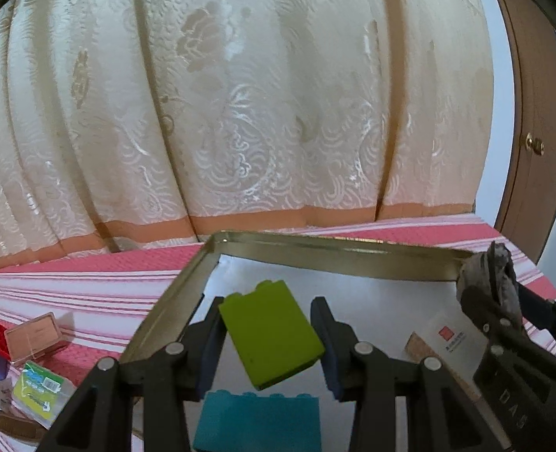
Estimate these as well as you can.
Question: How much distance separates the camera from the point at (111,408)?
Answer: 3.9 cm

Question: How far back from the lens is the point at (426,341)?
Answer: 13.1 cm

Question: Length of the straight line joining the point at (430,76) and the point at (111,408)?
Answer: 40.2 cm

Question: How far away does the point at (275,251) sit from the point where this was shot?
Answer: 24.1 cm

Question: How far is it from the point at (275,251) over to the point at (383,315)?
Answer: 12.3 cm

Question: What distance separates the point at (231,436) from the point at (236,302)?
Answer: 7.2 cm

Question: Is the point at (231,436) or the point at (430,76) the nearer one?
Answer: the point at (231,436)

